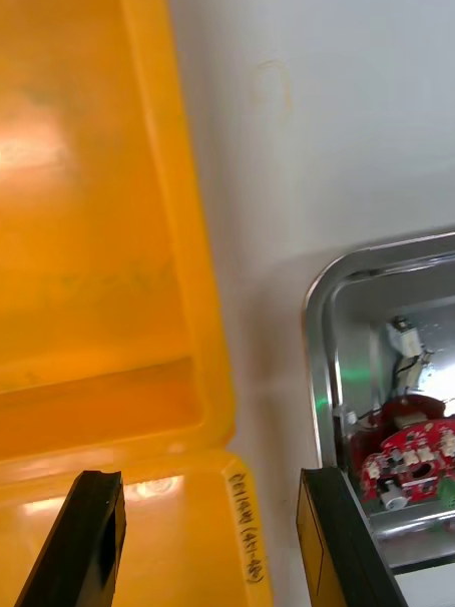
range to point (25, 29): 192 millimeters.
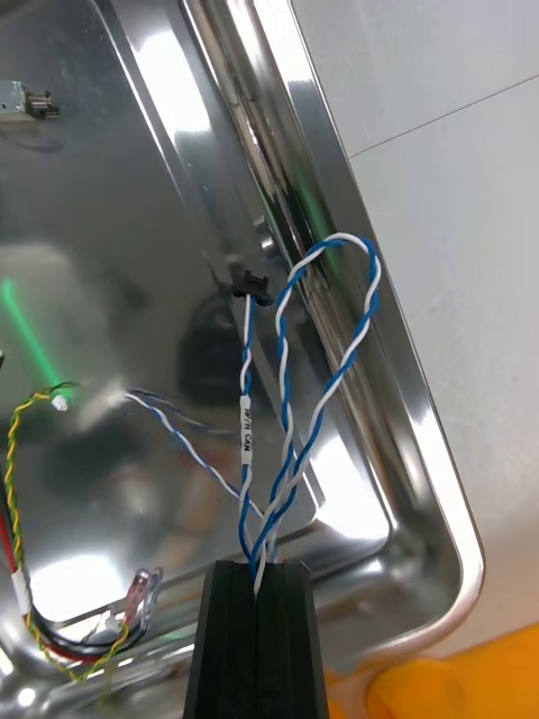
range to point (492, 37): 165 millimeters.
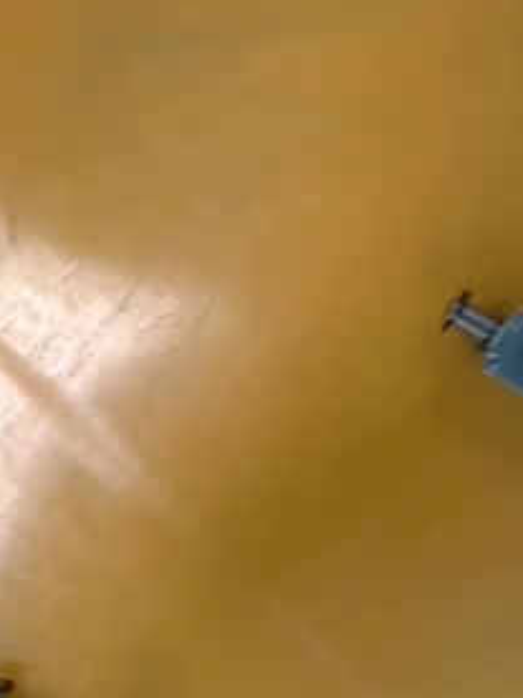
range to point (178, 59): 154 millimeters.
